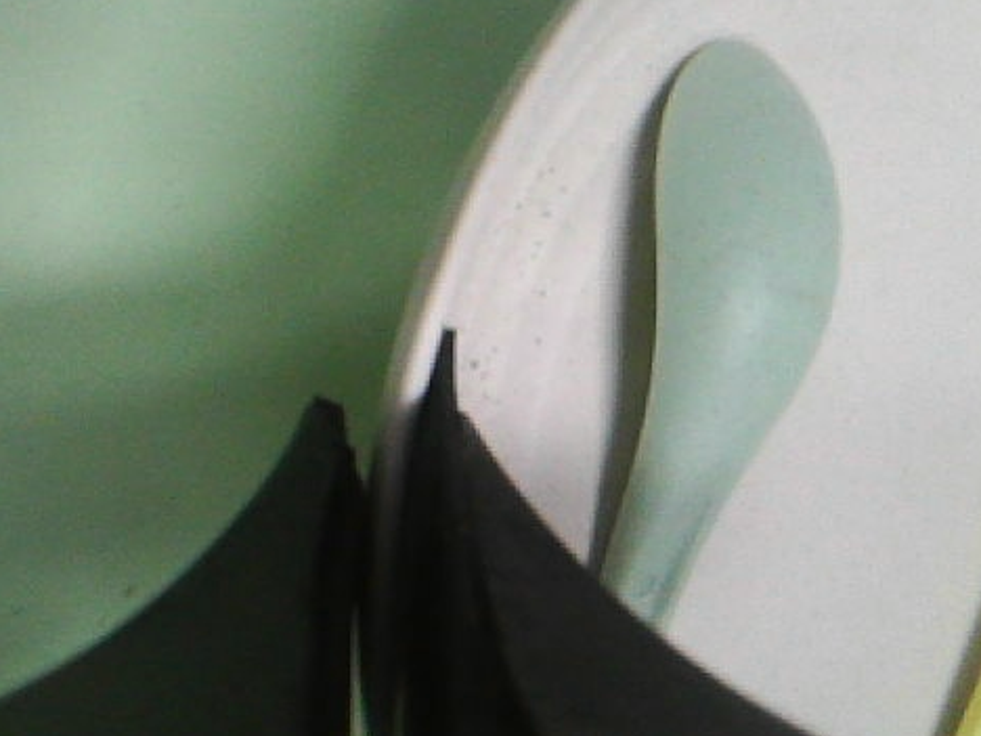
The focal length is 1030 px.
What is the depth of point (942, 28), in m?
0.20
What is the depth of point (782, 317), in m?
0.19
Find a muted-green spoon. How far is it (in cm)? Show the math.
Position in the image: (747, 200)
Edges: (705, 533), (767, 59)
Size in pixels = sqrt((767 - 705)^2 + (533 - 59)^2) = 478 px
Actual size: about 8.6 cm
Depth = focal length * actual size / size in pixels = 1030 * 8.6 / 478 = 18.5 cm
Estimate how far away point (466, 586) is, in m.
0.09
